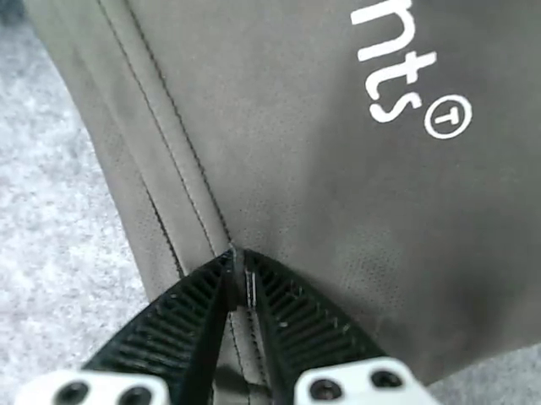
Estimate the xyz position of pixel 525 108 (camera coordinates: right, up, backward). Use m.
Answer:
(0.089, 0.030, -0.129)

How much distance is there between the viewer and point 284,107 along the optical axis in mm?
132

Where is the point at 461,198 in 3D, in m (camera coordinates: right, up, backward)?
(0.071, 0.000, -0.136)

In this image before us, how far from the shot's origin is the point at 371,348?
97 millimetres

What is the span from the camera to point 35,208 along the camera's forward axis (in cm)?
12.9

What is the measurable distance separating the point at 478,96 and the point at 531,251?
0.194 feet

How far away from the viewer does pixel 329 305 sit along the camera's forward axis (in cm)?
11.3

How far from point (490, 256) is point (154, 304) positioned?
0.12m

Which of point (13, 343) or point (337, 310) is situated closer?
point (337, 310)

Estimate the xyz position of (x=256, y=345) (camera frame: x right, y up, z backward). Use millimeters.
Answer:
(-2, -57, -149)

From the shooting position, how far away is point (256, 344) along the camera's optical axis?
0.15 metres

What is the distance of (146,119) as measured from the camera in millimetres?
133

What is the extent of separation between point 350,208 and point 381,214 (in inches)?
0.45

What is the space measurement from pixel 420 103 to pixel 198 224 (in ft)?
0.29

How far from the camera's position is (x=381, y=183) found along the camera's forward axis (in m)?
0.14

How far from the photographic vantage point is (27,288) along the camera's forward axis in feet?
0.44

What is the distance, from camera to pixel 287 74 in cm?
13.0

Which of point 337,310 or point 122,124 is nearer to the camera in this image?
point 337,310

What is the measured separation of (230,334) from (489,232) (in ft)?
0.34

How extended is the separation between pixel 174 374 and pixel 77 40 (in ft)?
0.36
